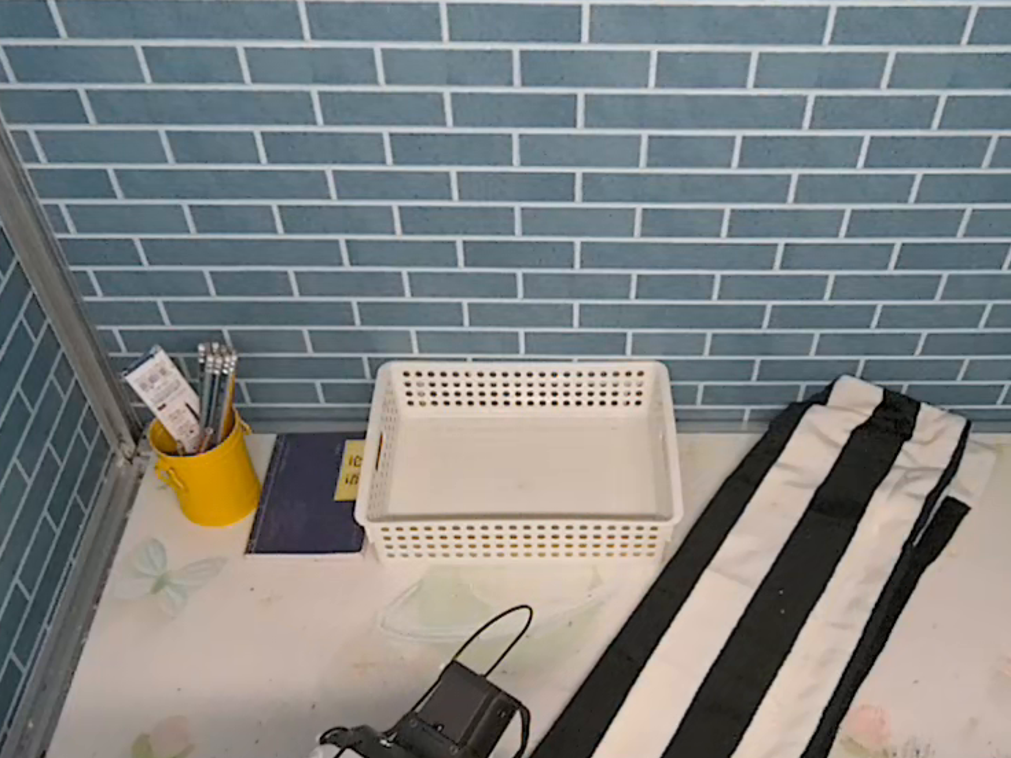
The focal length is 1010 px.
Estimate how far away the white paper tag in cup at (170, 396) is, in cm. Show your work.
Actual span ≈ 10.3 cm
Opposite edges: (140, 356), (201, 435)
Span in the image = √((201 - 140)² + (435 - 356)²) = 100 px
Distance from the camera = focal length × actual span / span in the image = 1010 × 10.3 / 100 = 104.0 cm
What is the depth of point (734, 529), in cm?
111.9
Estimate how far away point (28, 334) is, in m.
1.064
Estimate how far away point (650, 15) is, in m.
0.887
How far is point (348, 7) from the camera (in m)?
0.885
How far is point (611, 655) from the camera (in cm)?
101.7
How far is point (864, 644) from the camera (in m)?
1.017
